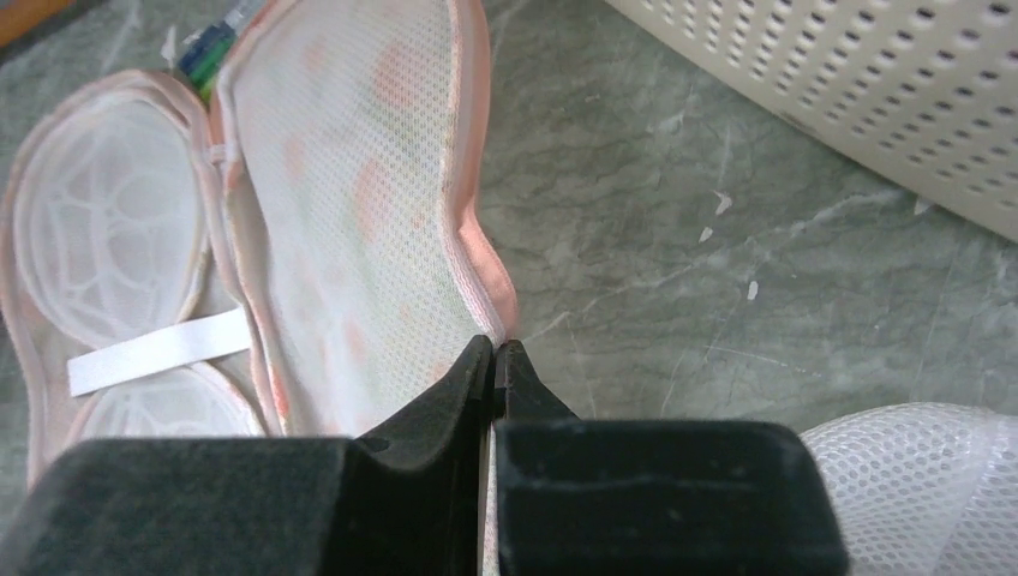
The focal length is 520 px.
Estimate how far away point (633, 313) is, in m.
0.24
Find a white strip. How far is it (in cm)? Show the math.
Location: (214, 336)
Endpoints: (152, 332), (162, 369)
Apparent span = sqrt((162 - 152)**2 + (369 - 332)**2) = 38 px
Physical span ~ 2.2 cm
Distance from the camera = focal length * physical span / apparent span = 520 * 2.2 / 38 = 30.1 cm
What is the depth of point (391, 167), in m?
0.18
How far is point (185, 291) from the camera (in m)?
0.28
